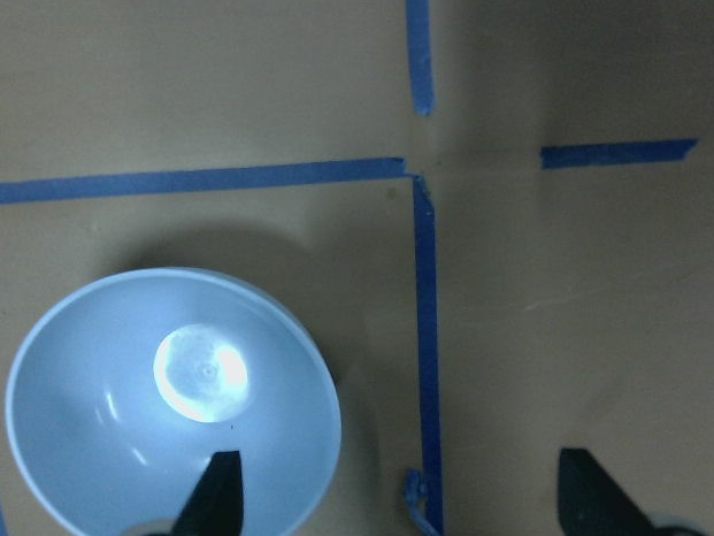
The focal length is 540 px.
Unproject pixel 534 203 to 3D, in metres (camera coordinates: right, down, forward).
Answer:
(0.080, -0.029, 0.242)

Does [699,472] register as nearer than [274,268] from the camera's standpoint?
No

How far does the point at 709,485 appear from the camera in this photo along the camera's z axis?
284 mm

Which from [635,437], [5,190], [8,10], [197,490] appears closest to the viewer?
[197,490]

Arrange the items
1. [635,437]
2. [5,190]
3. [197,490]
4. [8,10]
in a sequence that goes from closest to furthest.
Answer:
[197,490] < [8,10] < [5,190] < [635,437]

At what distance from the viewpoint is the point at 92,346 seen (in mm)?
231

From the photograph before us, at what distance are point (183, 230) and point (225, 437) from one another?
0.101 meters

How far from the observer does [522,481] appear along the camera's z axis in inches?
11.07

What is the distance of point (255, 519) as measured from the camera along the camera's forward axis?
242mm

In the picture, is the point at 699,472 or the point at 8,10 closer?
the point at 8,10

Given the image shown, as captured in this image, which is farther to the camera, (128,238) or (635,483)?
(635,483)

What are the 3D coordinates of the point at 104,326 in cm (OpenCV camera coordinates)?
(-10.7, 2.5, 23.0)

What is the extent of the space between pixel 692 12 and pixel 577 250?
10.9cm

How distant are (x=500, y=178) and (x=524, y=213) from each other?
0.020 meters

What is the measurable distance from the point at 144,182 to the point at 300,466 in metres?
0.143

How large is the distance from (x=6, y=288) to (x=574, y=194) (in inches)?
10.36

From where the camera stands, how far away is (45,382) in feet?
0.734

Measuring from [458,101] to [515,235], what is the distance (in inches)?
2.59

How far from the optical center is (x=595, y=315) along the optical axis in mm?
258

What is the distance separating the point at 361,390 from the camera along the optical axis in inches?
10.47

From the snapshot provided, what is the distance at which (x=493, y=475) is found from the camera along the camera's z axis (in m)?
0.280

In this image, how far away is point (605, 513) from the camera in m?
0.111

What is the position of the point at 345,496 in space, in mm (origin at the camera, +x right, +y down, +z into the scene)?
(-6, 119, 282)
